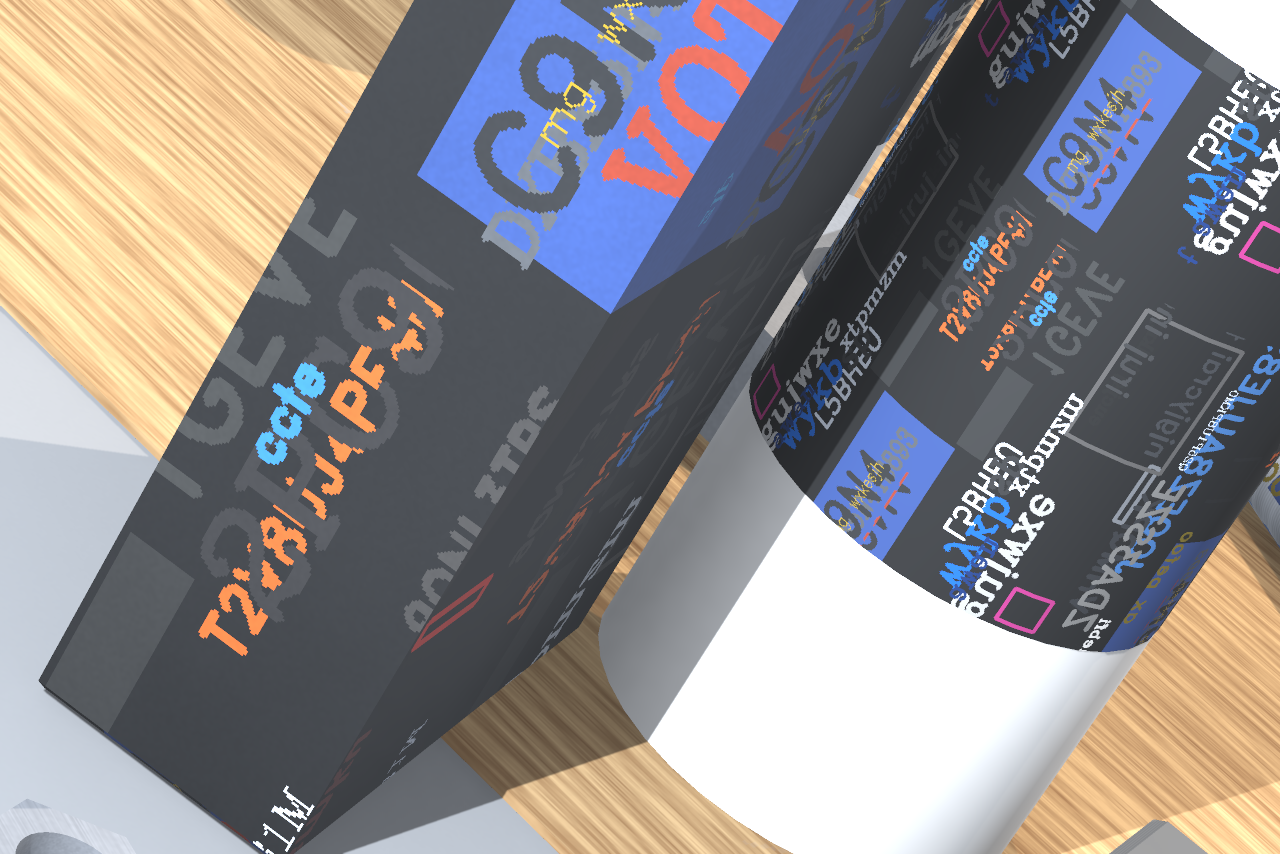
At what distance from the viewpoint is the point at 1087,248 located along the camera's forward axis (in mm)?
479

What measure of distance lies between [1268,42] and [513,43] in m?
0.09

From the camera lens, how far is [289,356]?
44.0 centimetres

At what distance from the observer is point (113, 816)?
1.485ft

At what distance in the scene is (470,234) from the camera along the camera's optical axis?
42.9 cm

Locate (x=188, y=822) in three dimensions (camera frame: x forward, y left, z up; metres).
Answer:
(0.459, 0.049, -0.043)

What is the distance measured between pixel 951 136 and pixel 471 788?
95 mm

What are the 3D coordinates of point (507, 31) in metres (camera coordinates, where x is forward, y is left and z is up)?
(0.421, 0.013, 0.040)

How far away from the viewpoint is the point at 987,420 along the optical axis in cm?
48.9

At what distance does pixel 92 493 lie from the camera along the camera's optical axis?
1.657 ft

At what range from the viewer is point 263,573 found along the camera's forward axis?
1.471 ft

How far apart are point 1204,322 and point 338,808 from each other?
0.11 meters

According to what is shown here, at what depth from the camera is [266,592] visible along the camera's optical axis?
0.45m

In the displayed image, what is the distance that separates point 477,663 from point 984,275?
0.07 metres

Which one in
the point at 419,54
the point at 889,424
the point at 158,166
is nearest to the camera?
the point at 419,54

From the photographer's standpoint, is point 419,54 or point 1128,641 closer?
point 419,54

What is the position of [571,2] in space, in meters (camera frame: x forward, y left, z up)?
(0.418, 0.007, 0.042)

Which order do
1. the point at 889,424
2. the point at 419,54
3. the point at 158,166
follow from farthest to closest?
the point at 158,166 → the point at 889,424 → the point at 419,54

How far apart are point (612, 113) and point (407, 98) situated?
23mm

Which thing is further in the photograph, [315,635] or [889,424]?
[889,424]

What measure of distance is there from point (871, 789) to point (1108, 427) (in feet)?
0.19

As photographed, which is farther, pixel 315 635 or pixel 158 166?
pixel 158 166

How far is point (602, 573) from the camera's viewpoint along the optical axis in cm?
52.3
